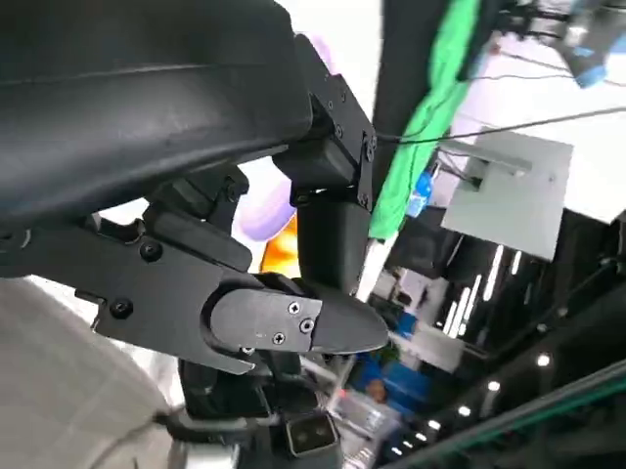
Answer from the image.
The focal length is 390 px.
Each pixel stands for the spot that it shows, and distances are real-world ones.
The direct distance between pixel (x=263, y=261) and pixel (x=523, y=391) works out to 4.21 m.
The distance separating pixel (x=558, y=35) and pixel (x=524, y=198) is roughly 0.52 m.
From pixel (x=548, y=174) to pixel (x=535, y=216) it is 0.21 m.
